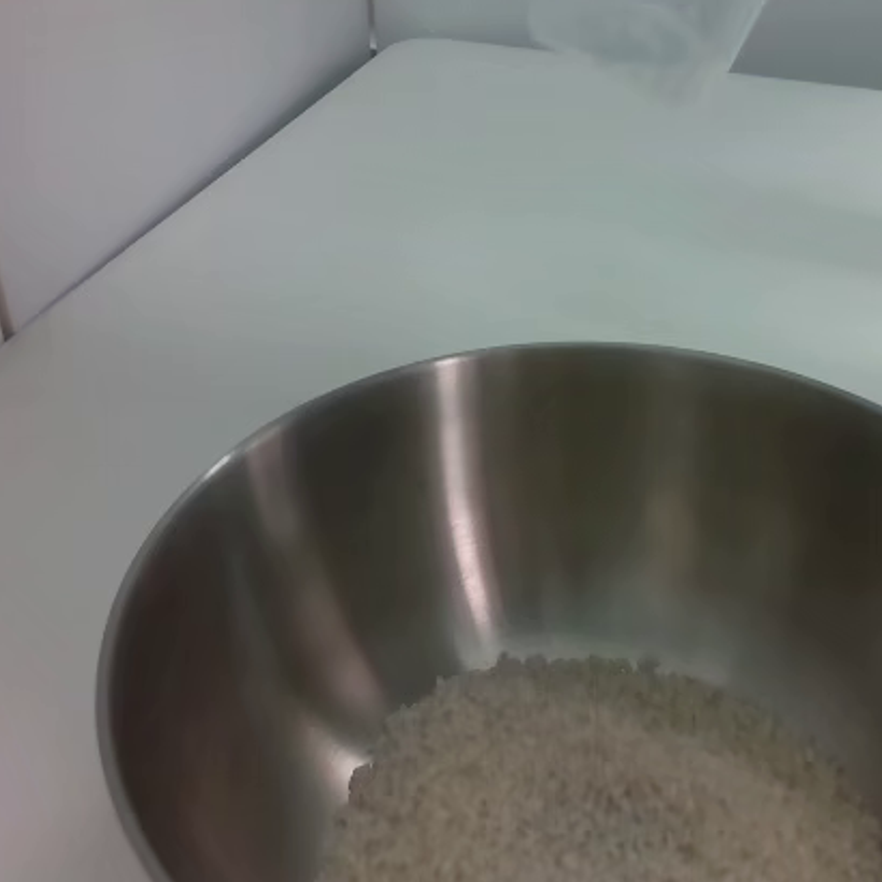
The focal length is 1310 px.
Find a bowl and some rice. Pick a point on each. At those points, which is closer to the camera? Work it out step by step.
Bowl: at (508, 491), depth ≈ 39.7 cm
Rice: at (605, 781), depth ≈ 35.8 cm
Comparison: 35.8 < 39.7
Answer: rice
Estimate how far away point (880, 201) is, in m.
0.643
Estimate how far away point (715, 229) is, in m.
0.624
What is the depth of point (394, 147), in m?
0.708
